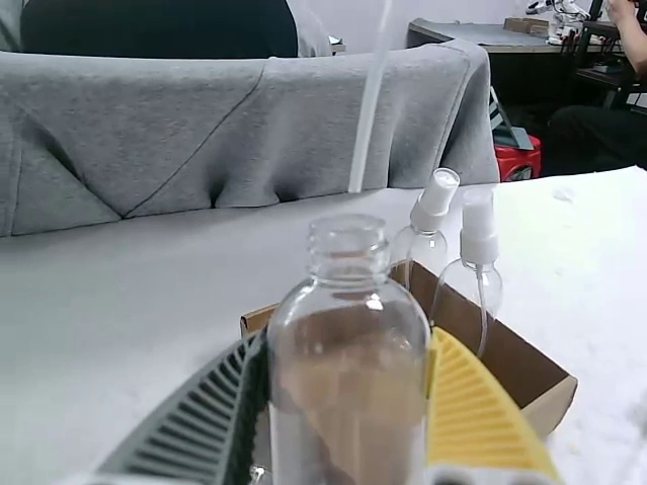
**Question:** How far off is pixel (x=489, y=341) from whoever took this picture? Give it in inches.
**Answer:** 12.5 in

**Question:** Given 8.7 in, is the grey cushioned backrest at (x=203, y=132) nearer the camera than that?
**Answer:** No

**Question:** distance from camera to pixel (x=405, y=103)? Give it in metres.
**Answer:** 0.443 m

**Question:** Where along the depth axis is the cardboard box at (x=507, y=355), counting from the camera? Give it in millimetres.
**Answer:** 307 mm

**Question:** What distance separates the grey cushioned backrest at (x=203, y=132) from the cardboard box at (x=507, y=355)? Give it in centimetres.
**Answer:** 28.8 cm

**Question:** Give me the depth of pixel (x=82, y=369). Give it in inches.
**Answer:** 13.3 in

